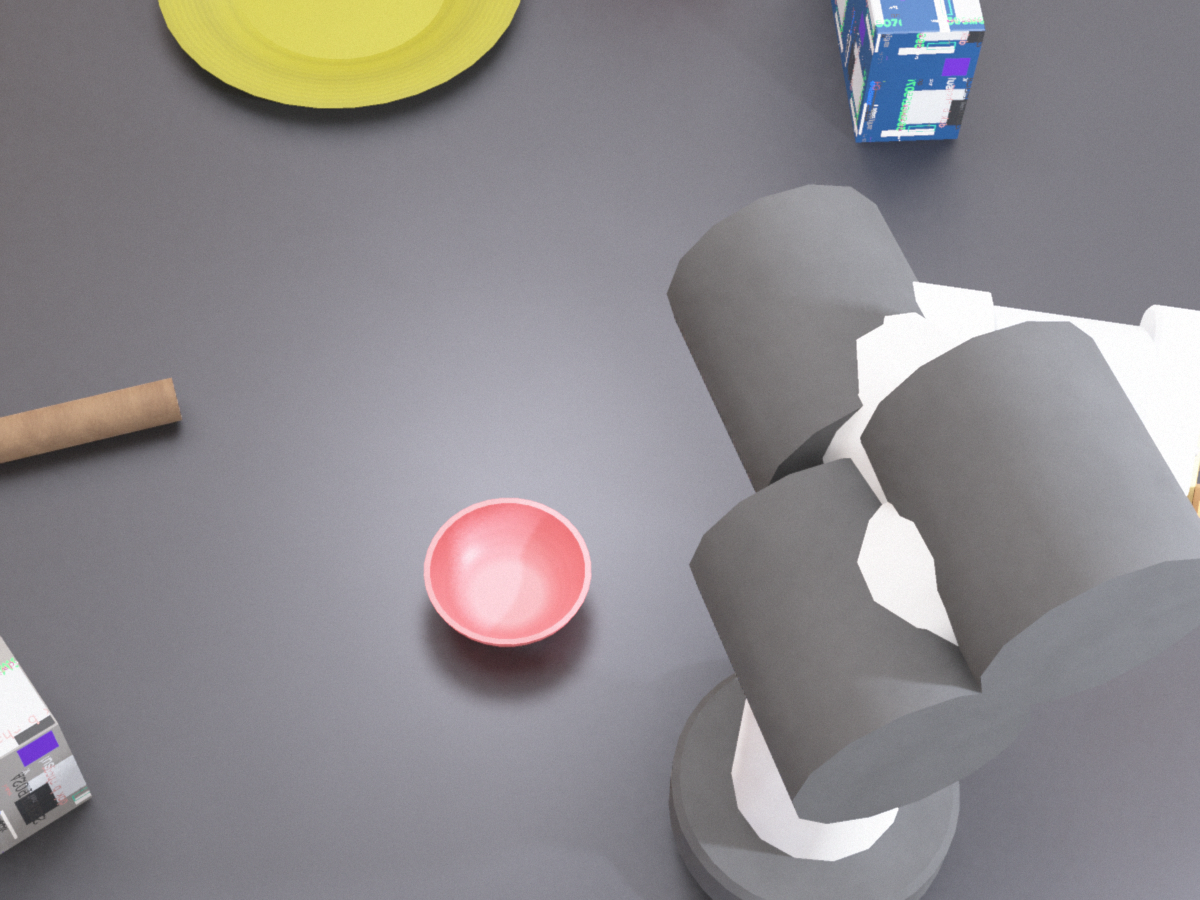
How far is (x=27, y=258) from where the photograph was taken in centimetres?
124.1

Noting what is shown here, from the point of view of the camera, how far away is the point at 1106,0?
137.7cm

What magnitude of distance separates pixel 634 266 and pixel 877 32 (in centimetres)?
19.8

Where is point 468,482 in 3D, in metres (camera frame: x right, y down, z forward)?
(-0.074, 0.018, 1.166)

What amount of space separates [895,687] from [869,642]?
0.072 feet

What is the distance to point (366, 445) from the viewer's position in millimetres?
1177

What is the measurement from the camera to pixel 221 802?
41.77 inches

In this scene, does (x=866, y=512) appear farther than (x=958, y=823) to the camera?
No

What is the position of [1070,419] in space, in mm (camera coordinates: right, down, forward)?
(187, -12, 826)

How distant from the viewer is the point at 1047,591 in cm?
79.6

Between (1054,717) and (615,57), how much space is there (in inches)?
20.29

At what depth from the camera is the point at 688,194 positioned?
1280 millimetres

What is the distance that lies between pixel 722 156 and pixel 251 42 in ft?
1.016

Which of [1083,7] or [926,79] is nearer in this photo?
[926,79]

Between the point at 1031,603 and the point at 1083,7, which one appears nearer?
the point at 1031,603

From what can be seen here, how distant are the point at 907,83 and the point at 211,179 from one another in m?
0.429

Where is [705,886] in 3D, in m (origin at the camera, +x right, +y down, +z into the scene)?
(0.052, 0.216, 1.032)

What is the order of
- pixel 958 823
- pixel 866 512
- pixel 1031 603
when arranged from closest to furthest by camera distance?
pixel 1031 603
pixel 866 512
pixel 958 823

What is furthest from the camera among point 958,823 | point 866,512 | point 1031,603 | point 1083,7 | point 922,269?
point 1083,7

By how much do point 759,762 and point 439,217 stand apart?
44.8 cm

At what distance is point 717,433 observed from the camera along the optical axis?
3.896 feet

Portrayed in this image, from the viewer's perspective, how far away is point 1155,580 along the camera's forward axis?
806mm

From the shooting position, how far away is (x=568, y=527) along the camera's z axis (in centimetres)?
111.9
